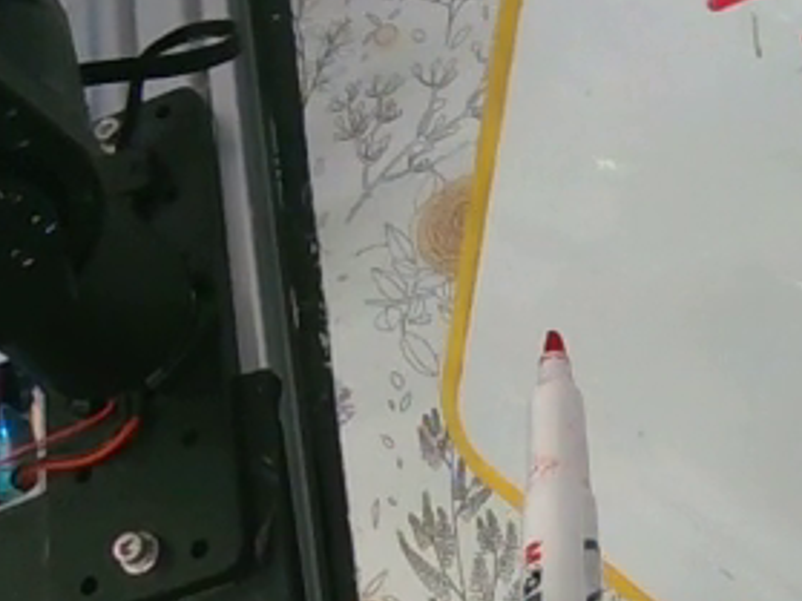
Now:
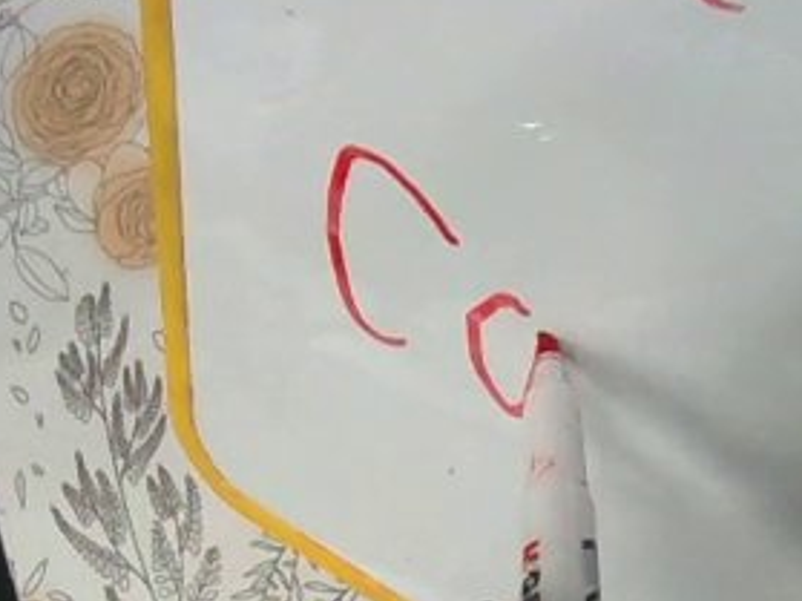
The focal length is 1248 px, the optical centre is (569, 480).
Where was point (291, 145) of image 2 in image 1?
[671, 254]
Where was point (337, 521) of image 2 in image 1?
[636, 556]
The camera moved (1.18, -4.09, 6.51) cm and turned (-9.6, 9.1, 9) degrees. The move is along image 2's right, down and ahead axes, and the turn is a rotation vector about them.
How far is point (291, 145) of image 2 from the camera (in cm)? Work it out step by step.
In image 1: (671, 254)
Lens distortion: small
With the camera's turn undone = (671, 254) rotated by (9.6, -9.1, -9) degrees = (417, 31)
Disparity in x = 417 − 291 = 126 px
Pixels from centre = 417 − 569 = -152 px
Depth = (focal length × move right − pixels from centre × move ahead) / disparity = (1248 × 1.18 − (-152) × 6.51) / 126 = (1472.64 − (-989.52)) / 126 = 2462.16 / 126 = 19.5 cm
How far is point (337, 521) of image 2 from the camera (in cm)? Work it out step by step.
In image 1: (636, 556)
Lens distortion: small
With the camera's turn undone = (636, 556) rotated by (9.6, -9.1, -9) degrees = (432, 351)
Disparity in y = 351 − 521 = -170 px
Pixels from centre = 351 − 480 = -129 px
Depth = (focal length × move down − pixels from centre × move ahead) / disparity = (1248 × (-4.09) − (-129) × 6.51) / (-170) = (-5104.32 − (-839.79)) / (-170) = -4264.53 / (-170) = 25.1 cm
